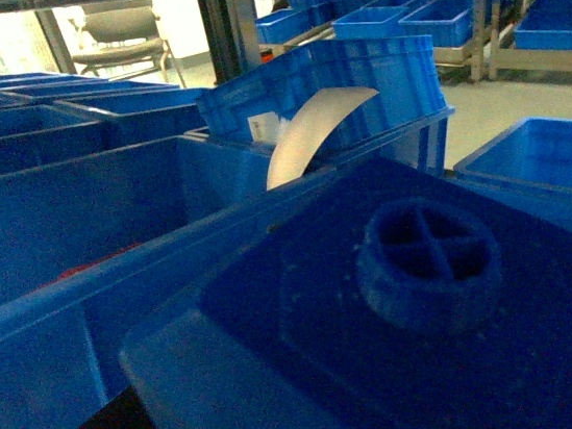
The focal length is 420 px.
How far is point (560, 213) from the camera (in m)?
0.46
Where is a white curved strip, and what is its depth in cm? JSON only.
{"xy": [307, 132], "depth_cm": 55.9}
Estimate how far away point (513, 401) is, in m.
0.06
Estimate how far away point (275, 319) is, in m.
0.08
